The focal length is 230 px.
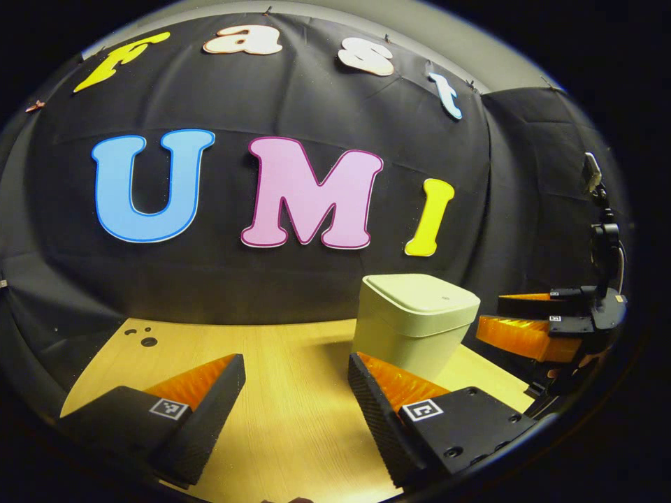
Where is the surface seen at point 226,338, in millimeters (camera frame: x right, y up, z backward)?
(-306, -289, -546)

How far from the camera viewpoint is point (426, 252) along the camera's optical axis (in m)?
0.747

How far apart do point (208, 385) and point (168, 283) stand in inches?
20.92

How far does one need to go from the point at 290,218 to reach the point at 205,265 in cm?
25.3

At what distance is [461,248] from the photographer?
2.754 ft

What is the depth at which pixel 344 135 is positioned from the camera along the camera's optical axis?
52.7 centimetres

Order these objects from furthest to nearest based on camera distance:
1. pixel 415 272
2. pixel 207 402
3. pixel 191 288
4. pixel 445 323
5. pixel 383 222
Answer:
1. pixel 415 272
2. pixel 383 222
3. pixel 191 288
4. pixel 445 323
5. pixel 207 402

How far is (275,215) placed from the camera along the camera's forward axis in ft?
1.697

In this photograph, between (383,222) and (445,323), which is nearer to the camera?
(445,323)

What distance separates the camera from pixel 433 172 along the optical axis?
68.0cm

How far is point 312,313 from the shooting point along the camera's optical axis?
2.138 ft

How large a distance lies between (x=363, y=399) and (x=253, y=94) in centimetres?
65.2

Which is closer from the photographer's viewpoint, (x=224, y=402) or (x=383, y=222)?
(x=224, y=402)

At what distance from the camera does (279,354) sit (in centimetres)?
53.1

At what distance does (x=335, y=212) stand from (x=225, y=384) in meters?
0.528

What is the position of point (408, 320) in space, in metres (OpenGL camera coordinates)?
(0.118, -0.119, -0.323)

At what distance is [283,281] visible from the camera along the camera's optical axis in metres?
0.582

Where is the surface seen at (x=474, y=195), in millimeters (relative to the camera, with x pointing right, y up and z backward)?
(614, 271, -812)

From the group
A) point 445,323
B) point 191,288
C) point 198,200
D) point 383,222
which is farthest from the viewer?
point 383,222

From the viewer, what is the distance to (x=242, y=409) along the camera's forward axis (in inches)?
12.13

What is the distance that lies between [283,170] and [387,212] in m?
0.324

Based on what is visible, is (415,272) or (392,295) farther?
(415,272)

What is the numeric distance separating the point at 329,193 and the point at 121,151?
550 mm
